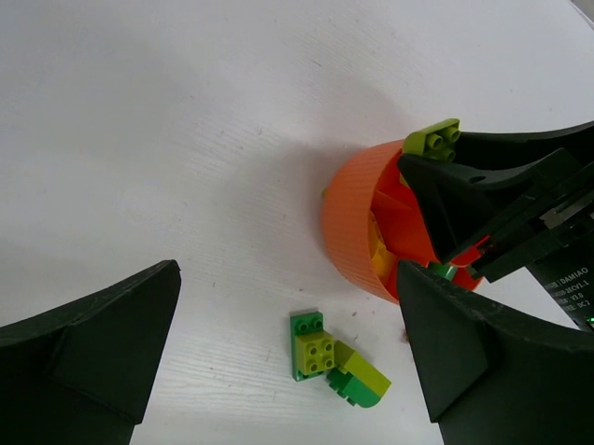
Q1. Give the 3D distance separating the orange dish at column 354, row 223 and the spot at column 499, row 187.
A: 4.4 centimetres
B: 12.4 centimetres
C: 20.8 centimetres
D: 7.4 centimetres
A1. B

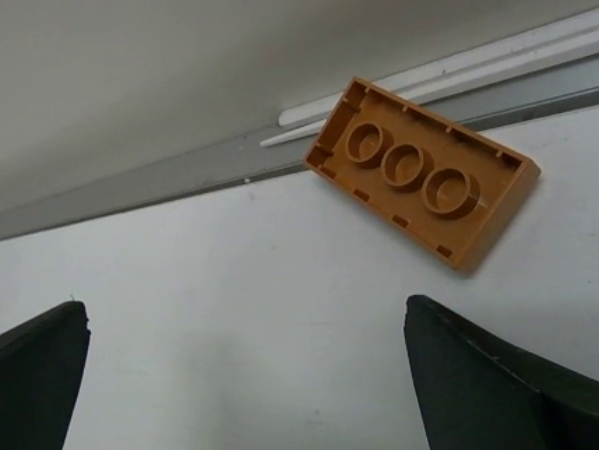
Q2. Give the 3D distance separating the spot at column 570, row 169 and the metal rail at column 165, row 172.
A: 9.9 centimetres
B: 19.5 centimetres
A2. B

